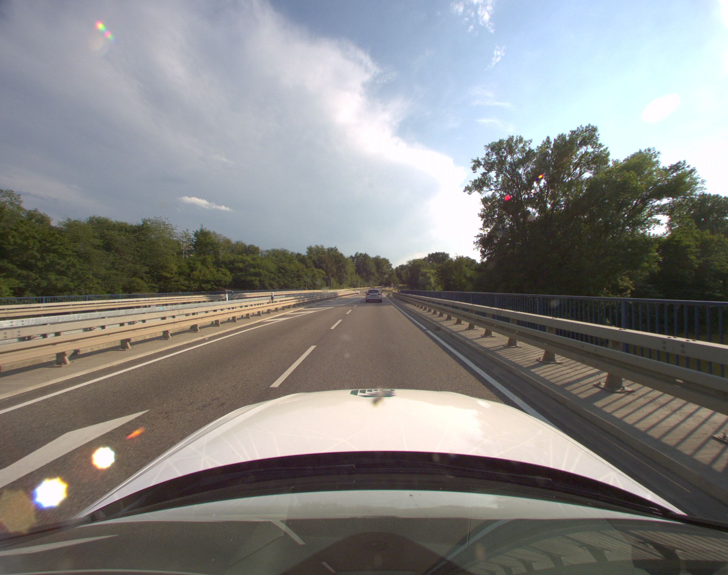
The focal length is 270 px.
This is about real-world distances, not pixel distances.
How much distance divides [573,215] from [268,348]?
5296 centimetres

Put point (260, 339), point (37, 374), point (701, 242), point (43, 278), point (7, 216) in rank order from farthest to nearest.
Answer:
point (701, 242), point (7, 216), point (43, 278), point (260, 339), point (37, 374)

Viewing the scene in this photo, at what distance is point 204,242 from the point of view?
73637 mm

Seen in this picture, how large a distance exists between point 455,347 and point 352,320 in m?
6.79

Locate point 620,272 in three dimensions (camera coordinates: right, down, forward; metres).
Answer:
(38.83, -1.99, 41.99)

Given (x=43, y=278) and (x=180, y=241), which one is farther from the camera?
(x=180, y=241)

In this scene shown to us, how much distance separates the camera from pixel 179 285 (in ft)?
209

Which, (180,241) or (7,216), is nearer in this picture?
(7,216)

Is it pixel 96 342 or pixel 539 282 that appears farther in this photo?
pixel 539 282

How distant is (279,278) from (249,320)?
2768 inches

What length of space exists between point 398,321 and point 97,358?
9.81 m

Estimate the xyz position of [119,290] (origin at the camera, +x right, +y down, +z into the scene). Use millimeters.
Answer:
(-49386, 911, 53888)

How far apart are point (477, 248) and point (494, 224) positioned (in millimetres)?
4767

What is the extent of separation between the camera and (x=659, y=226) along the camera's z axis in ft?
175

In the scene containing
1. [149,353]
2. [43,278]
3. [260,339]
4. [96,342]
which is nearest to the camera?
[96,342]

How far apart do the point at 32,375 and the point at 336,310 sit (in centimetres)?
1442

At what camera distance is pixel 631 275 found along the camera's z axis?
50161 millimetres

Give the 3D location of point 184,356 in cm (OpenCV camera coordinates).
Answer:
(-425, 160, 626)

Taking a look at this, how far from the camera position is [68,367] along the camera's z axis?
517cm

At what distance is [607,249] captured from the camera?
4458cm

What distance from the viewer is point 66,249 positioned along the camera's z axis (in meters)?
42.7

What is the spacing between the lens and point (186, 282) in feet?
210

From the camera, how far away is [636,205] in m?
49.8
